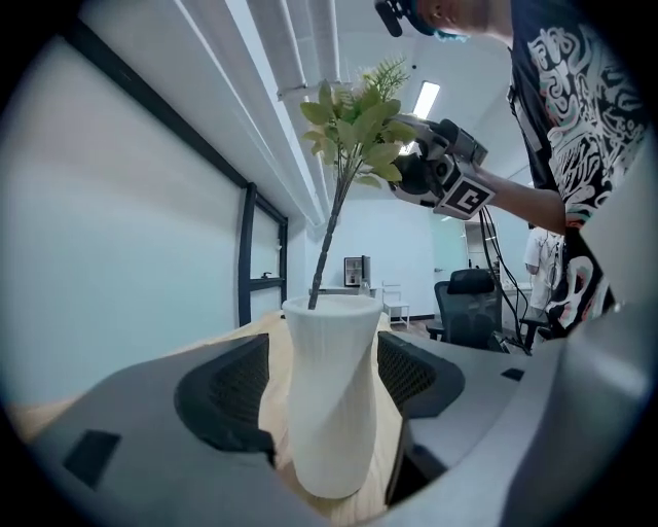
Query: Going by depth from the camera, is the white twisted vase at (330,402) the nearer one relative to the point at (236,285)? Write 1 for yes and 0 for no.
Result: 1
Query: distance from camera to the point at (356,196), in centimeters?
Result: Somewhere near 326.2 cm.
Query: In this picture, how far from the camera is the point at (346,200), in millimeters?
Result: Estimated at 3271 mm.
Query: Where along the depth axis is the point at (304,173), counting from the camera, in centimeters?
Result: Around 154.5 cm.
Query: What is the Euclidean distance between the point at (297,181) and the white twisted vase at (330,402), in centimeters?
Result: They're about 189.1 cm apart.
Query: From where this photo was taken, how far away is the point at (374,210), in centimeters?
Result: Depth: 319.1 cm.
